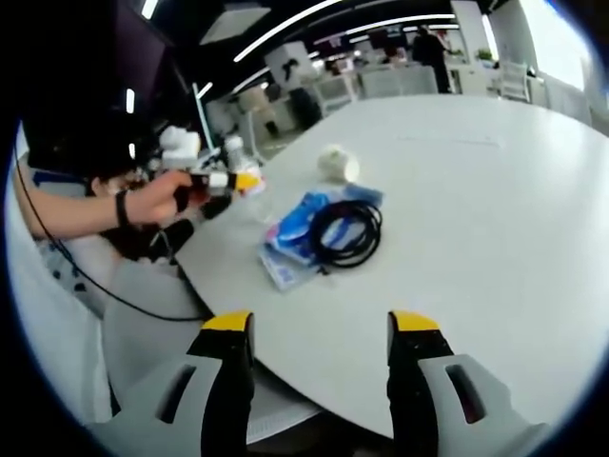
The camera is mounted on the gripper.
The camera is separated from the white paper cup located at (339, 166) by 14.8 in.
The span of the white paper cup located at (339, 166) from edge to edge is 3.3 in.
